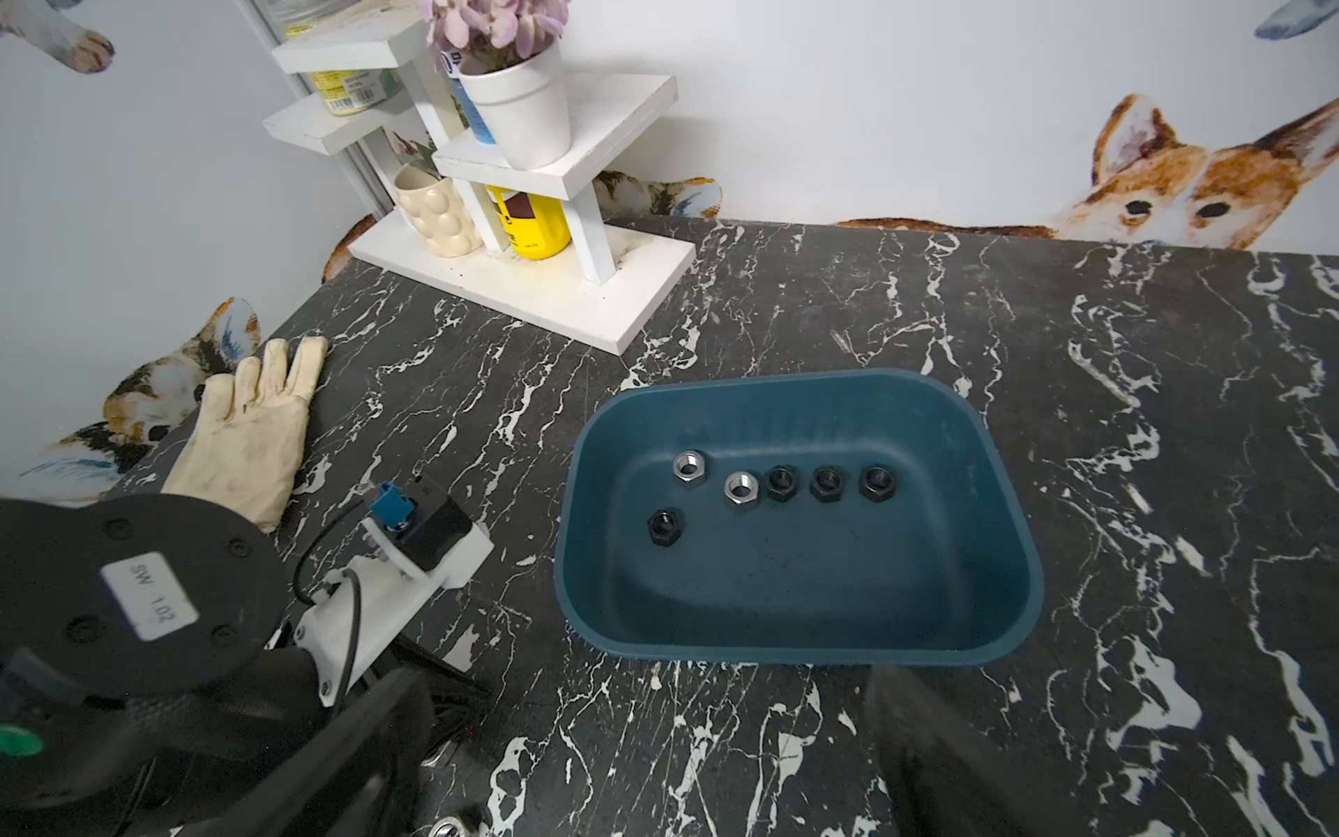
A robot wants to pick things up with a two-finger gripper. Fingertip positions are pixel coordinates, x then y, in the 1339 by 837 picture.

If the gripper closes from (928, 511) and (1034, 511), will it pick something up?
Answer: Yes

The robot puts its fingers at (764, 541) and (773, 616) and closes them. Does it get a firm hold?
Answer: No

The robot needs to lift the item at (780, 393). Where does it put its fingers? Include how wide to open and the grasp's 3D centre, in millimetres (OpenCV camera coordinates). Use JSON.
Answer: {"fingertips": [[810, 612], [821, 735]], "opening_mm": 53, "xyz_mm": [84, 117, 238]}

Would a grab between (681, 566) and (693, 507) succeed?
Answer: No

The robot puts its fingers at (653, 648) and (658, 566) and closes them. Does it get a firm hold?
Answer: No

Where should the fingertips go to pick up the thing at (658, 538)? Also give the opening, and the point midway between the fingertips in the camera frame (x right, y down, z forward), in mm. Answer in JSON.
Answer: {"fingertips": [[660, 492], [670, 576]], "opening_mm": 60, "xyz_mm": [11, 72, 333]}

